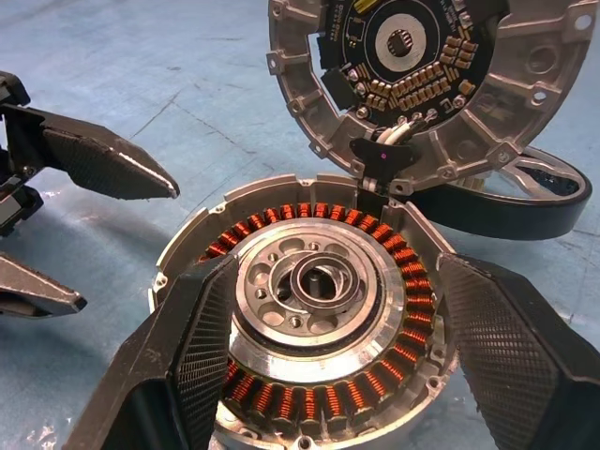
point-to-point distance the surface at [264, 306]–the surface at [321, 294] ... 1.8 centimetres.
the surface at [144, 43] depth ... 33.3 centimetres.
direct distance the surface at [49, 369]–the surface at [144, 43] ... 29.9 centimetres.
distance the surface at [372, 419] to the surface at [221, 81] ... 25.0 centimetres.
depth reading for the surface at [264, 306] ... 11.0 centimetres.
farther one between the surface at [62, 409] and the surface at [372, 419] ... The surface at [62, 409].
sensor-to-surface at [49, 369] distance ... 13.3 centimetres.
